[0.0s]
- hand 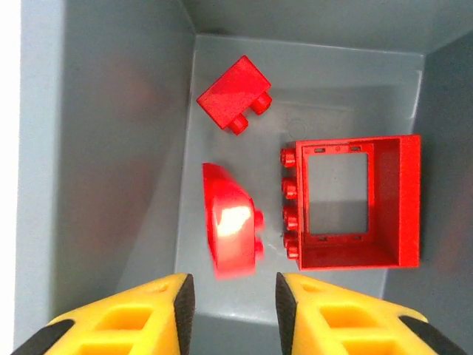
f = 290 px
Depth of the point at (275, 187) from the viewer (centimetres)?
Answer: 17.2 centimetres
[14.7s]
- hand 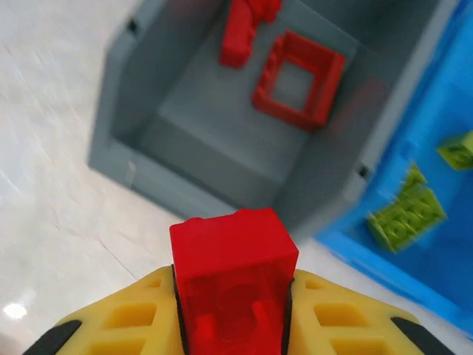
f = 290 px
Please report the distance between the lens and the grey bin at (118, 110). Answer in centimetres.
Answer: 17.1 centimetres
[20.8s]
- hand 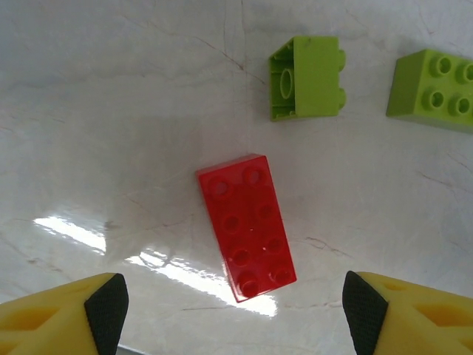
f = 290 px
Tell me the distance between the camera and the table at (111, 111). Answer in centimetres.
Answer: 13.0 centimetres
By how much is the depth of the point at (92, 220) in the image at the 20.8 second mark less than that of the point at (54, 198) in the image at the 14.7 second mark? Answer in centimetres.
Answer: 10.5 centimetres
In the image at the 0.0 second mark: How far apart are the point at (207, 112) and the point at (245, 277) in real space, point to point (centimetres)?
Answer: 10.3 centimetres
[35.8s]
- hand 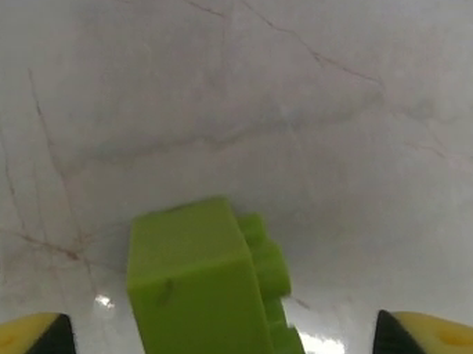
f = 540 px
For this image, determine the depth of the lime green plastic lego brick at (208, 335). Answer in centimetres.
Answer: 8.3 centimetres
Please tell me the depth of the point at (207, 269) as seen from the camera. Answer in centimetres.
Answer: 8.1 centimetres
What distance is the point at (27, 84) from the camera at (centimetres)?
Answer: 10.0 centimetres
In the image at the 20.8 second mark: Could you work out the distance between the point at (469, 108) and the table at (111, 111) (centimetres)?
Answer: 17.4 centimetres
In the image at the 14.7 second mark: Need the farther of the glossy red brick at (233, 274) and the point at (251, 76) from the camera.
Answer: the point at (251, 76)
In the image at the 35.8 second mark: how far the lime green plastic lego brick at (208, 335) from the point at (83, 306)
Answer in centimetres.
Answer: 4.0 centimetres
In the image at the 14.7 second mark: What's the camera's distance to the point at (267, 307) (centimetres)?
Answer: 7.6 centimetres
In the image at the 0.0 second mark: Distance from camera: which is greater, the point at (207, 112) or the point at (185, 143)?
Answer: the point at (185, 143)
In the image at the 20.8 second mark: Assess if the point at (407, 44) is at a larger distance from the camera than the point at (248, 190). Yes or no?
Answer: yes
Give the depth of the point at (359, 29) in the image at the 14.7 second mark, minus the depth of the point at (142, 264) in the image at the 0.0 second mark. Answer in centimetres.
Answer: 15.8 centimetres
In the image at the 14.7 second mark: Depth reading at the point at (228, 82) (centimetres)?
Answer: 26.7 centimetres
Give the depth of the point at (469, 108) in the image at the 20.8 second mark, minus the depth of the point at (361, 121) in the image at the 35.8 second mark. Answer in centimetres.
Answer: 3.2 centimetres
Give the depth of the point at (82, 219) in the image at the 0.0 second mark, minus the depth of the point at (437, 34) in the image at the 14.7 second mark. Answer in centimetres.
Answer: -9.9 centimetres
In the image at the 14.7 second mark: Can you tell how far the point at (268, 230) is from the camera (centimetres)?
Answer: 7.9 centimetres
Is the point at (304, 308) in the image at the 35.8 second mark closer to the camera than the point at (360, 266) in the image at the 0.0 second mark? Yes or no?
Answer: yes
